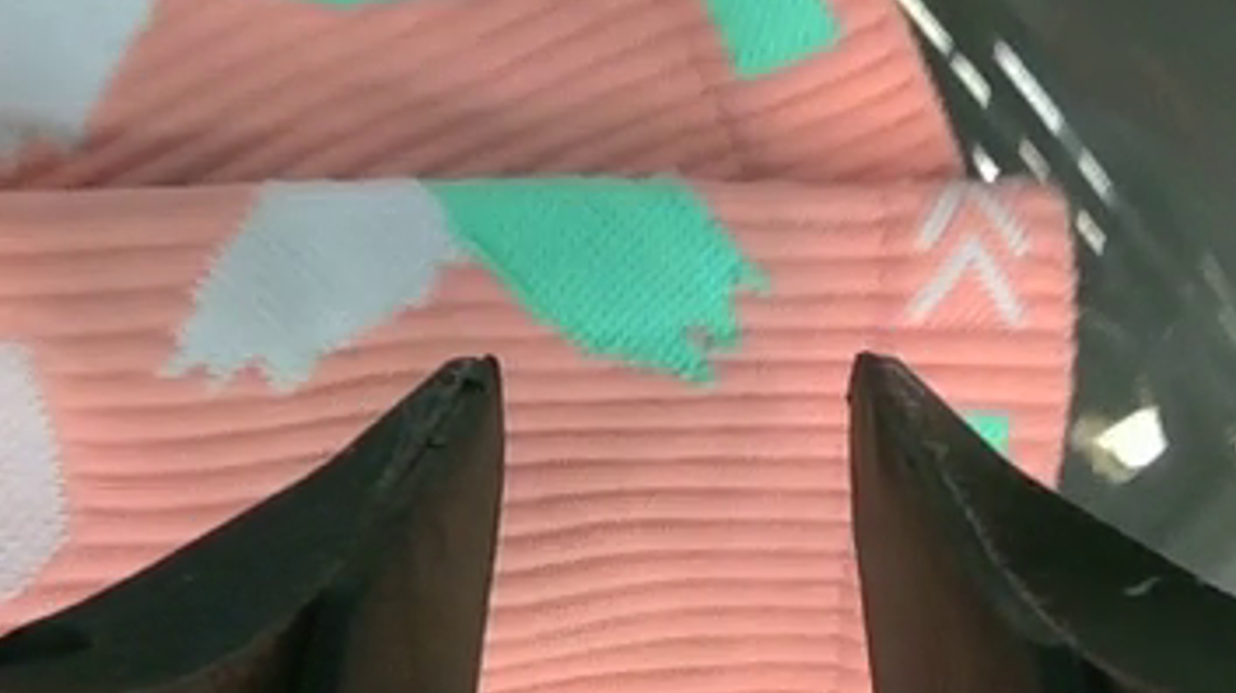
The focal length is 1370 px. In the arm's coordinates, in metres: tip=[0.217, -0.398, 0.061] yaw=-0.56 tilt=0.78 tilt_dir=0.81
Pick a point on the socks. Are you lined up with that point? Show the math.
Socks: pixel (404, 180)
Going straight down, the gripper lands at: (639, 351)
Offset right in the picture ≈ -0.028 m
Offset up in the picture ≈ 0.022 m
Picture right, in the arm's axes = (cos(yaw), sin(yaw)) = (cos(-0.56), sin(-0.56)) = (0.847, -0.531)
Picture up, in the arm's axes = (-sin(yaw), cos(yaw)) = (0.531, 0.847)
Move = offset right × picture right + offset up × picture up = -0.028 × (0.847, -0.531) + 0.022 × (0.531, 0.847) = (-0.012, 0.034) m
Goal = tip + move = (0.217, -0.398) + (-0.012, 0.034) = (0.205, -0.364) m
Length of the move = √((-0.012)² + 0.034²) = 0.036 m
Lined up (within 0.02 m)? 0.036 ≥ 0.02, so no
